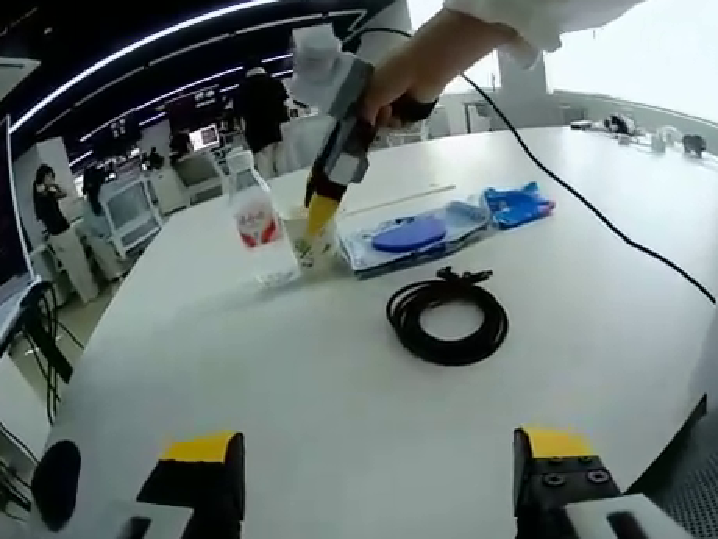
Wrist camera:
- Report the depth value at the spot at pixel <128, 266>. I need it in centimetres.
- 272.7 centimetres
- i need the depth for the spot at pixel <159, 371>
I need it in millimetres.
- 316 millimetres
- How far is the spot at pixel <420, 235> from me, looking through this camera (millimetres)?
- 440 millimetres
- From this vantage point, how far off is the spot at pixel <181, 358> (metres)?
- 0.330 metres
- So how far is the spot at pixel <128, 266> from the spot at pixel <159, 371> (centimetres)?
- 319.6 centimetres
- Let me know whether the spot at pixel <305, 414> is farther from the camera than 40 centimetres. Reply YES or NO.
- NO
